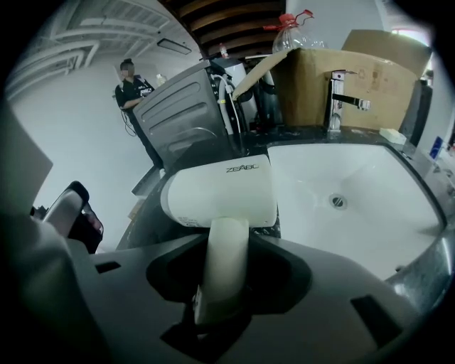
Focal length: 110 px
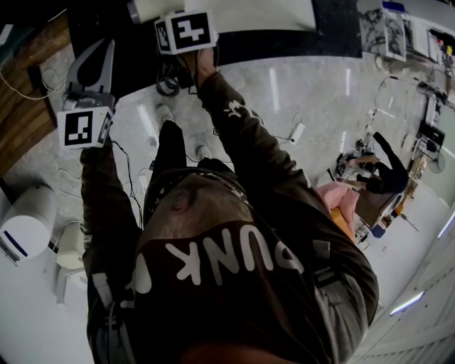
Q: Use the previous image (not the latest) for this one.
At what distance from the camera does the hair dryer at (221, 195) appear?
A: 8.3 cm.
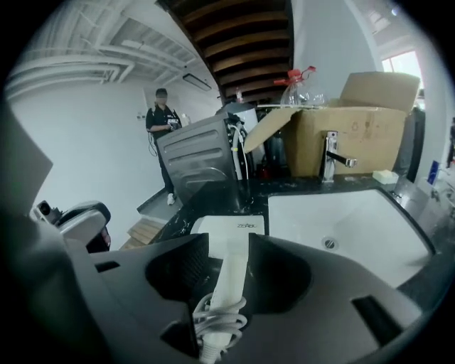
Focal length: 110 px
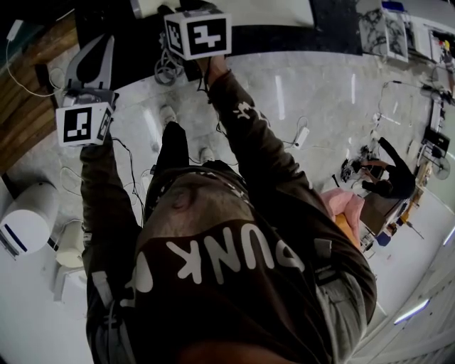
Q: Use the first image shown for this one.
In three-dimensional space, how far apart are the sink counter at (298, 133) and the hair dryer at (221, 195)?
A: 31.1 cm.
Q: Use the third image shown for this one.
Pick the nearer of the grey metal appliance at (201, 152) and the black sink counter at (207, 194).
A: The black sink counter.
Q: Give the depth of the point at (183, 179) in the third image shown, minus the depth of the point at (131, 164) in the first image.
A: -66.1 cm.
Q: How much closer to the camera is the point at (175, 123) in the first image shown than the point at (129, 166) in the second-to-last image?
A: 89.3 cm.
